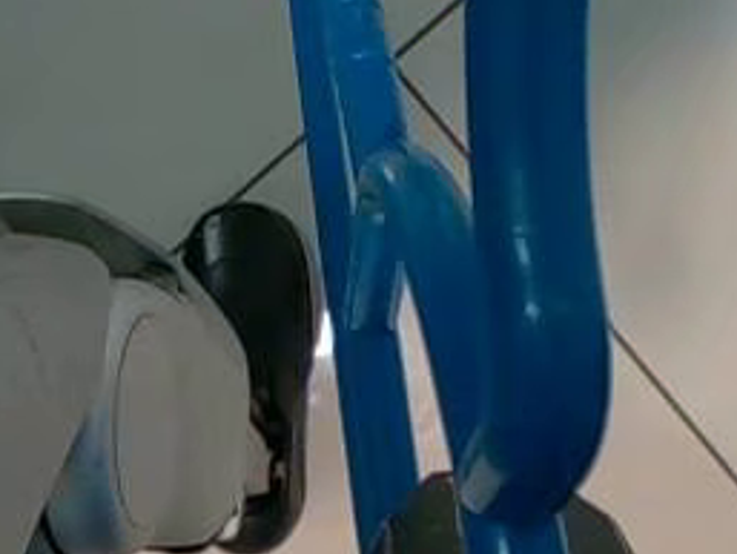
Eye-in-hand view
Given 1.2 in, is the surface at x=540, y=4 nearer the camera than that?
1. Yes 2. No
2.
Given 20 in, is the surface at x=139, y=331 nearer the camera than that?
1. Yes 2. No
1.
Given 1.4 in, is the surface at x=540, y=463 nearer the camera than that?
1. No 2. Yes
1.
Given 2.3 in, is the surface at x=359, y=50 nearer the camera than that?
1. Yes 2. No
2.
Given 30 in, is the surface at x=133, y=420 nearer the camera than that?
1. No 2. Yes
2.
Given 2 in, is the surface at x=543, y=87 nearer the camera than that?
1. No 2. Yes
1.
